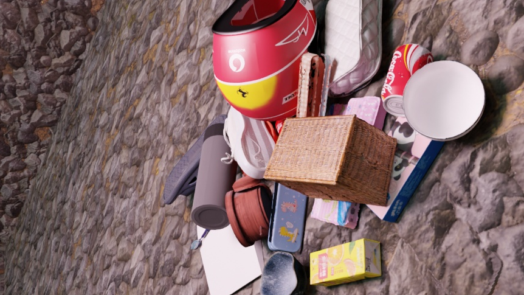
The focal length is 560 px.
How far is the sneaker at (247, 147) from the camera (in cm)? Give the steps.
Opposite edges: (267, 121), (248, 176)
Real size across the line of sight ≈ 11.9 cm
Size in pixels = √((267 − 248)² + (176 − 121)²) = 58 px
Depth = focal length × real size ÷ size in pixels = 560 × 11.9 ÷ 58 = 114.9 cm
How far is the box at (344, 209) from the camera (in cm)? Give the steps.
Opposite edges: (362, 97), (334, 225)
Real size across the line of sight ≈ 23.6 cm
Size in pixels = √((362 − 334)² + (225 − 97)²) = 131 px
Depth = focal length × real size ÷ size in pixels = 560 × 23.6 ÷ 131 = 100.9 cm
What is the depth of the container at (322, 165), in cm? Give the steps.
Opposite edges: (268, 160), (393, 159)
Real size across the line of sight ≈ 20.2 cm
Size in pixels = √((393 − 268)² + (160 − 159)²) = 125 px
Depth = focal length × real size ÷ size in pixels = 560 × 20.2 ÷ 125 = 90.5 cm
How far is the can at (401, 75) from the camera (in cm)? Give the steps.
Opposite edges: (419, 45), (386, 111)
Real size across the line of sight ≈ 11.6 cm
Size in pixels = √((419 − 386)² + (111 − 45)²) = 74 px
Depth = focal length × real size ÷ size in pixels = 560 × 11.6 ÷ 74 = 87.8 cm
